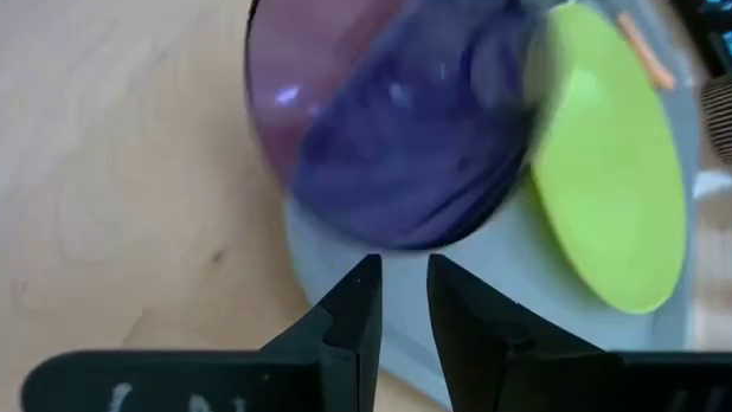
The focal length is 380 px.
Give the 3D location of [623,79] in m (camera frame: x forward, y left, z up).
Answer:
(0.320, -0.219, 0.107)

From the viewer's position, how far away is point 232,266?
0.494 feet

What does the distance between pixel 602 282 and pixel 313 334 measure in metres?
0.273

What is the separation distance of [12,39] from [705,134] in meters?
0.732

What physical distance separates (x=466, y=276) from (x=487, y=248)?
146 millimetres

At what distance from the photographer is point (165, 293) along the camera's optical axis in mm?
136

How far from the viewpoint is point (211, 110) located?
157 millimetres

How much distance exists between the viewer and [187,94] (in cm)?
15.3

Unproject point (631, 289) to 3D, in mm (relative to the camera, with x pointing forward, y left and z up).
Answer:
(286, -203, -64)

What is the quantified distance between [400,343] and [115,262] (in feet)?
0.403

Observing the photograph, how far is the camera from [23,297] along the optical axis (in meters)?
0.115

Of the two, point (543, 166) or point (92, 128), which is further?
point (543, 166)

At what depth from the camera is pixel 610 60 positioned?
0.311 m

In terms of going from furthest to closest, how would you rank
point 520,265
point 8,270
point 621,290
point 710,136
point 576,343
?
point 710,136, point 621,290, point 520,265, point 8,270, point 576,343

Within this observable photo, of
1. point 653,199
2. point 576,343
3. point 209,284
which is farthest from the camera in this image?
point 653,199

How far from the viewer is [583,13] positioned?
29.6cm

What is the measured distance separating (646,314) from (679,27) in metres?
0.476

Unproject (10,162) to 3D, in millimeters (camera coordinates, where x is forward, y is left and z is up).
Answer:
(119, 110, 13)

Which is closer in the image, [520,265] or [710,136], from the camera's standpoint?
[520,265]

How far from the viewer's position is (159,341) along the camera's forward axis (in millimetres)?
132

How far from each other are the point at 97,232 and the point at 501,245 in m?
0.203

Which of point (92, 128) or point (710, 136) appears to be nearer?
point (92, 128)

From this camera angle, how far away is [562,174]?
0.867 ft
